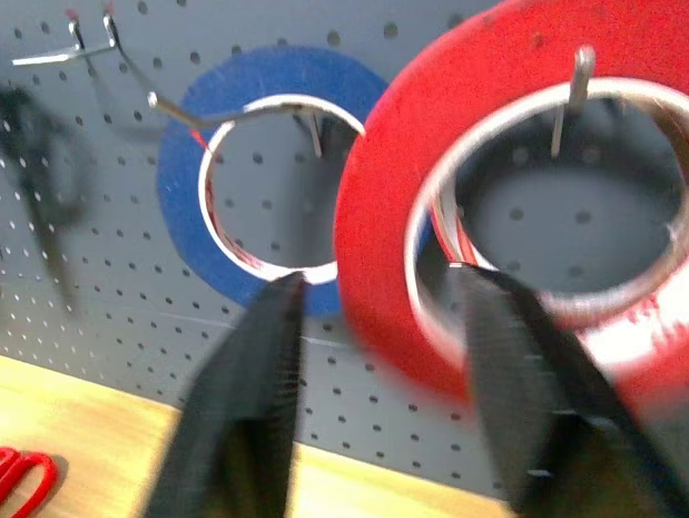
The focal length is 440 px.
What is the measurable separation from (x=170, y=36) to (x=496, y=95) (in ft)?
0.524

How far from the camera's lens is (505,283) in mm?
89

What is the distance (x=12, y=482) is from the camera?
322 mm

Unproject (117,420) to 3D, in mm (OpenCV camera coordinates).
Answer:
(-190, 135, 365)

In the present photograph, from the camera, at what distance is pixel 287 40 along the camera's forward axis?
18.3cm

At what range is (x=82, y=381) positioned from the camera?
40.7cm

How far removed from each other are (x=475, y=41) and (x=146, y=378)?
1.158 ft

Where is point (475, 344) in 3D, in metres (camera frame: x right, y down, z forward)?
(0.028, 0.018, 0.095)

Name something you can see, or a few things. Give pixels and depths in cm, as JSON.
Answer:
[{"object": "red tape roll", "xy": [514, 201], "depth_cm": 17.4}]

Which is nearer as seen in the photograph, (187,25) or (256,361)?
(256,361)

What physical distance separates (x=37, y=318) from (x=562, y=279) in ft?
1.377

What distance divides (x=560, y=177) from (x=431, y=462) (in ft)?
0.647

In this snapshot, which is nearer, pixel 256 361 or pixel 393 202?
pixel 256 361

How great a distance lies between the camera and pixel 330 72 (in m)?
0.160

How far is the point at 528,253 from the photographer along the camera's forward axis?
0.182 meters

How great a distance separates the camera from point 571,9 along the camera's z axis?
0.350 ft

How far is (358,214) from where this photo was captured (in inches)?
5.41

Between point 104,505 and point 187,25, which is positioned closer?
point 187,25
